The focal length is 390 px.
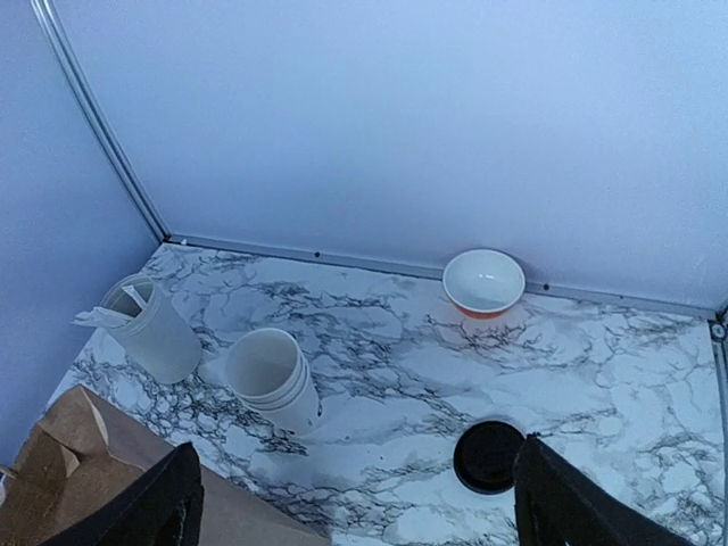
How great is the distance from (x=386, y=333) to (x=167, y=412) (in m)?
0.36

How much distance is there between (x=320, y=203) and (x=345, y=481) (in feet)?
1.40

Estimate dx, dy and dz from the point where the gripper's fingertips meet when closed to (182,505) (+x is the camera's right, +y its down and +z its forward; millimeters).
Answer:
(-44, 7, -14)

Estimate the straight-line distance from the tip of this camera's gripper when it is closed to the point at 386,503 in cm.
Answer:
37.9

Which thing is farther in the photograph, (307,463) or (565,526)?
(307,463)

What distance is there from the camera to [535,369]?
478 millimetres

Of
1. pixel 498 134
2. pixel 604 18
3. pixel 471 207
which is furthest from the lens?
pixel 471 207

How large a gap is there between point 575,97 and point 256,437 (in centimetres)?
58.3

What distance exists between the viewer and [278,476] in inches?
17.56

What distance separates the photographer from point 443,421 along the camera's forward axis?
0.46 m

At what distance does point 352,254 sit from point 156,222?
0.51m

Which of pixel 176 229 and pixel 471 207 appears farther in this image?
pixel 176 229

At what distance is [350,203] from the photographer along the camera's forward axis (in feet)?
2.03

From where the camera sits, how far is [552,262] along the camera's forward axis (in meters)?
0.55

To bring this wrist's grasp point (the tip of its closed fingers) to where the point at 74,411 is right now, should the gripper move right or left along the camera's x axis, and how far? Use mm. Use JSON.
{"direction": "left", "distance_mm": 183}

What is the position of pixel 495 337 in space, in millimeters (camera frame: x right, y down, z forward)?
(200, 95, 527)

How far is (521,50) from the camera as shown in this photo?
357 mm

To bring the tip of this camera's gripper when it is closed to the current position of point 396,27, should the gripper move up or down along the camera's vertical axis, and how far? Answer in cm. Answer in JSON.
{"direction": "up", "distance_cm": 33.0}

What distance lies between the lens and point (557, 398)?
441 millimetres

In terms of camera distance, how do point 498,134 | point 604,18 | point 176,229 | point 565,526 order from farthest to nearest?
point 176,229 > point 498,134 > point 604,18 > point 565,526

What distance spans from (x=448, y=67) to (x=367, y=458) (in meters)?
0.48

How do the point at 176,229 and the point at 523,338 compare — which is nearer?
the point at 523,338

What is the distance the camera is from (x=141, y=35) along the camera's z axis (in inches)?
19.78

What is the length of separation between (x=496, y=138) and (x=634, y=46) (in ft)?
0.68

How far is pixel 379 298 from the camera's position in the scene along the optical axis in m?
0.62

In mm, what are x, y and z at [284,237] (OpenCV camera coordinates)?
(-132, -62, 740)

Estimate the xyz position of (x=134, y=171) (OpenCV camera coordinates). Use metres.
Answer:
(-0.492, -0.221, 0.769)
